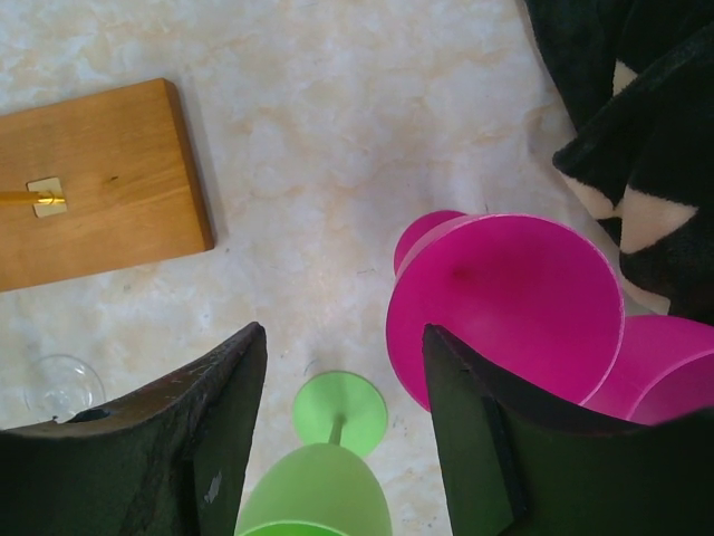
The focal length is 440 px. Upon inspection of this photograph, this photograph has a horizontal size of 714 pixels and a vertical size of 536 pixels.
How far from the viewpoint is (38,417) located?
36.2 centimetres

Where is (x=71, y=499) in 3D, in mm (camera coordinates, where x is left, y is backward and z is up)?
(33, -50, -26)

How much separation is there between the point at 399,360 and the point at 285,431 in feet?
0.725

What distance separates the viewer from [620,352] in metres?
0.183

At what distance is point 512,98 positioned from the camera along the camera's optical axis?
0.979 ft

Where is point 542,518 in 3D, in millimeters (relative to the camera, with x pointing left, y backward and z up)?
(-28, -64, -37)

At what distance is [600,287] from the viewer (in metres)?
0.159

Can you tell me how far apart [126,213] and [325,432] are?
0.726 ft

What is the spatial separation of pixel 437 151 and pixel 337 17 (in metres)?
0.114

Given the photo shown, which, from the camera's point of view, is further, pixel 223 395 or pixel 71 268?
pixel 71 268

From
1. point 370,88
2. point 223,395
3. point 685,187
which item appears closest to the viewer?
point 223,395

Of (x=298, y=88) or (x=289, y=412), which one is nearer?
(x=298, y=88)

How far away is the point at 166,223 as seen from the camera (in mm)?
307

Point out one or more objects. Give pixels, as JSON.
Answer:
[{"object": "magenta glass", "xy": [508, 307]}, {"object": "green glass", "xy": [340, 413]}]

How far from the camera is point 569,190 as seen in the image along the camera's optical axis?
1.005 feet

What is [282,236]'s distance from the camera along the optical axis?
1.061ft

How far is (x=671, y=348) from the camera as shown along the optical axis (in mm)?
165

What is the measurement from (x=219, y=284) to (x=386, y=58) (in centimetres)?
20.3
